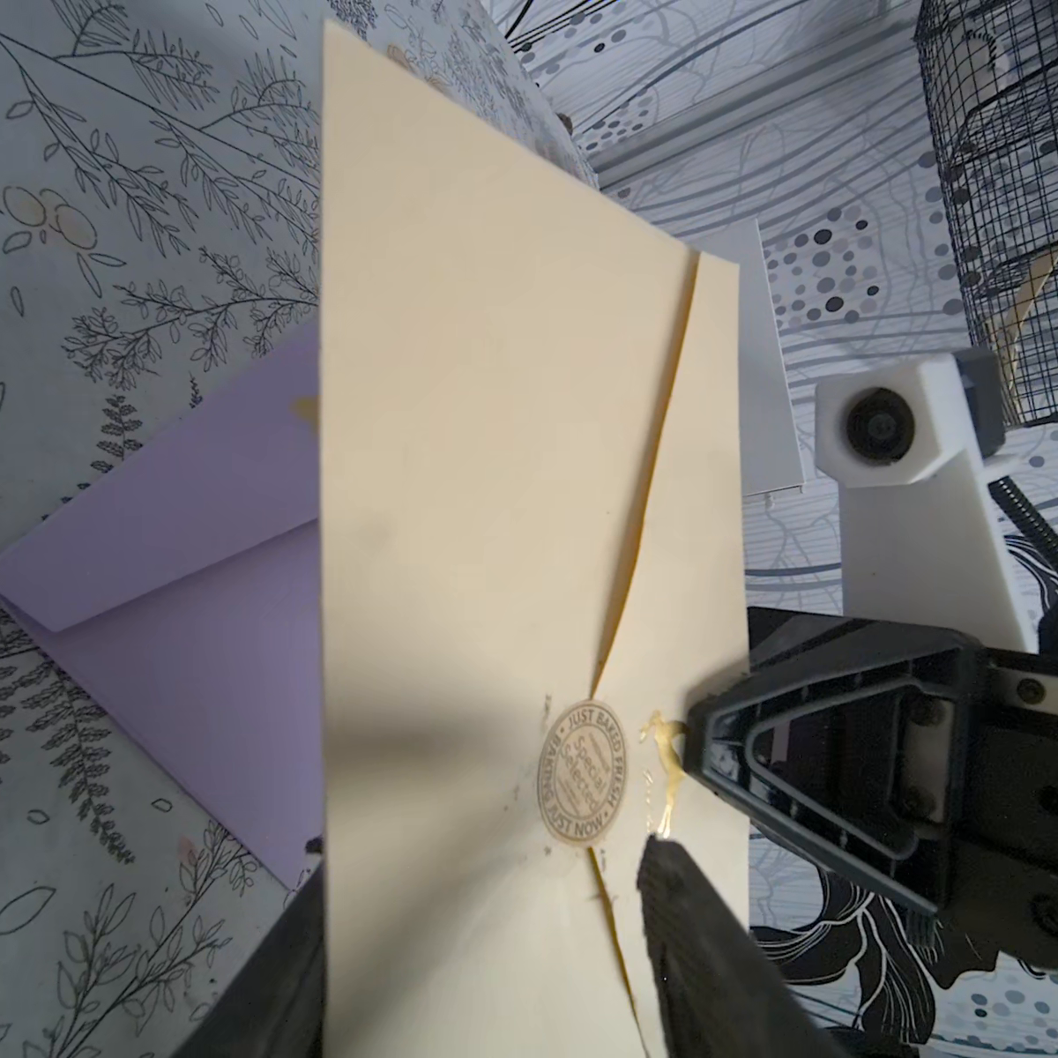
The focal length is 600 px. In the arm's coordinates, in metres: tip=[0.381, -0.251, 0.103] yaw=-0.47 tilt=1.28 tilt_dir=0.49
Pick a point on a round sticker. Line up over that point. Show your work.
Round sticker: pixel (584, 793)
Where the gripper would land: (483, 869)
Offset right in the image ≈ 0.022 m
Offset up in the image ≈ 0.011 m
Image right, in the arm's axes = (cos(yaw), sin(yaw)) = (cos(-0.47), sin(-0.47)) = (0.892, -0.453)
Image up, in the arm's axes = (-sin(yaw), cos(yaw)) = (0.453, 0.892)
Move = offset right × image right + offset up × image up = 0.022 × (0.892, -0.453) + 0.011 × (0.453, 0.892) = (0.025, 0.000) m
New position = tip + move = (0.381, -0.251) + (0.025, 0.000) = (0.406, -0.251) m
Length of the move = √(0.025² + 0.000²) = 0.025 m
Lined up before moving (within 0.02 m)? 0.025 ≥ 0.02, so no
